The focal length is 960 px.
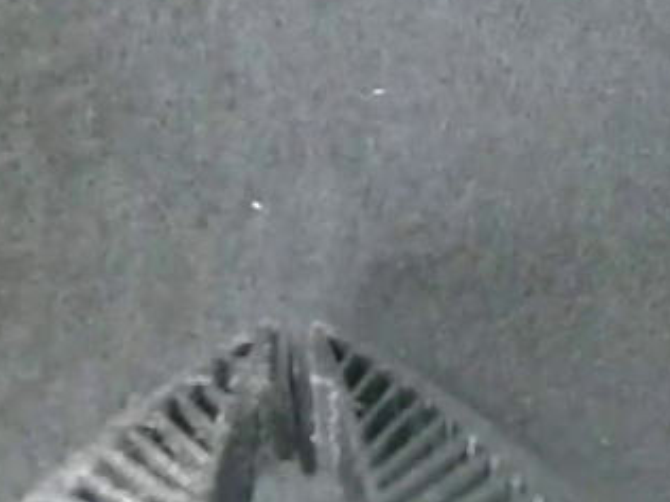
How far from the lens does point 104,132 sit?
146 millimetres

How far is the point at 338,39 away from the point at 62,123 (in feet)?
0.14

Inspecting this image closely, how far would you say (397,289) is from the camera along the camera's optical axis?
0.15 meters

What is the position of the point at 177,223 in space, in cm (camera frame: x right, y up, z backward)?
(-2.4, 0.4, -14.6)

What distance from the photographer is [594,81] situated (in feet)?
0.47

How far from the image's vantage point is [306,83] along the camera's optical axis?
144 millimetres

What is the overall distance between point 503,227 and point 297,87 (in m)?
0.04

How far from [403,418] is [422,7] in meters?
0.07

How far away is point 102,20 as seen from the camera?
0.474 feet

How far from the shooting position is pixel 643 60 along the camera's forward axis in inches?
5.57

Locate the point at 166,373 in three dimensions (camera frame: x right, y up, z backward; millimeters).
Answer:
(-26, -19, -147)

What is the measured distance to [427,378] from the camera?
0.14 m

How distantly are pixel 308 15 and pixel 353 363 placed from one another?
54 millimetres

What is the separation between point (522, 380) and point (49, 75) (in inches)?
3.34

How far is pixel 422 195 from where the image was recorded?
0.14 m

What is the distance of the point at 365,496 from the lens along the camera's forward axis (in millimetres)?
100

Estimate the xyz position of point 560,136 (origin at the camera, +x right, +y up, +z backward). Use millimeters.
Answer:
(34, 17, -143)
